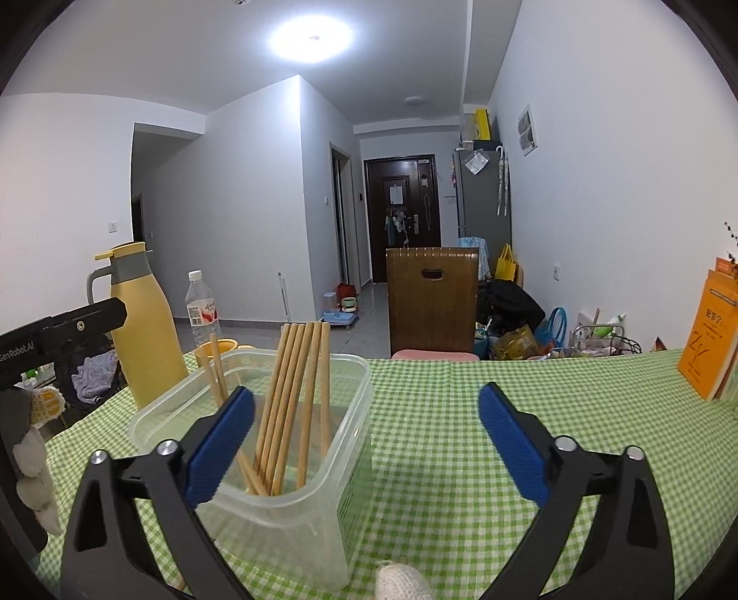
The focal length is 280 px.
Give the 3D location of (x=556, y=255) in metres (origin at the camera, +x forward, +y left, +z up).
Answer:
(1.464, -1.172, 0.318)

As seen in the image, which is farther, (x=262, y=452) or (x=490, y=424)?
(x=262, y=452)

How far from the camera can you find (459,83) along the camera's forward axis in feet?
7.963

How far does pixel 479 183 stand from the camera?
253.0 cm

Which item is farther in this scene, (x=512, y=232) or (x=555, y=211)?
(x=512, y=232)

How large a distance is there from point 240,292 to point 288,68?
2.495 metres

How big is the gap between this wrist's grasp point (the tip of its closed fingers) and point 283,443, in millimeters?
139

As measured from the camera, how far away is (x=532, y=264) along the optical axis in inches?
77.63

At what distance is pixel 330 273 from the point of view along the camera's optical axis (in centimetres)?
325.2

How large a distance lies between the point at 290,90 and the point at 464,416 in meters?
3.135

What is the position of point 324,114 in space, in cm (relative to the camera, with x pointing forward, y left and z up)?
(285.6, 51.7, 231.6)

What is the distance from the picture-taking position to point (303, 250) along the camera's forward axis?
2671 millimetres

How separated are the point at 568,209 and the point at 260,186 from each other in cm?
267.3

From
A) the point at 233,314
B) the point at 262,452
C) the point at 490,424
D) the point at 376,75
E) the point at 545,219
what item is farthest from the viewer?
the point at 233,314

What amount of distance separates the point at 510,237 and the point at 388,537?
2933 mm

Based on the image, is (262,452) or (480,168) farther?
(480,168)

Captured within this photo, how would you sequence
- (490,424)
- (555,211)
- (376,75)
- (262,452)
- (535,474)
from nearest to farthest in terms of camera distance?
(535,474)
(490,424)
(262,452)
(555,211)
(376,75)

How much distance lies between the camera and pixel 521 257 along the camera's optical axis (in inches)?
89.92

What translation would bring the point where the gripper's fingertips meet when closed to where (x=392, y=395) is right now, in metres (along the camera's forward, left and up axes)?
(0.339, -0.041, -0.115)

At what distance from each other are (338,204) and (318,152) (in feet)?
2.848

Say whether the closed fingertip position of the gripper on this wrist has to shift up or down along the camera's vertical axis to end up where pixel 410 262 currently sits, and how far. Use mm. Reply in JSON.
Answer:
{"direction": "up", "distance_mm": 224}

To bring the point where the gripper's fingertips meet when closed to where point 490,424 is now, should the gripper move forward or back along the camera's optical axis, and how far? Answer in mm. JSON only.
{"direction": "back", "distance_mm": 29}

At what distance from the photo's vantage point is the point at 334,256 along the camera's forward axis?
3.360 metres

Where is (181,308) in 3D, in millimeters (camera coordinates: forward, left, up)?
(3354, 2587, -23)

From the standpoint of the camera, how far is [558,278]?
146.3 cm

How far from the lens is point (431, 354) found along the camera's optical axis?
1174 millimetres

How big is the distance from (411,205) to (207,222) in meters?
3.086
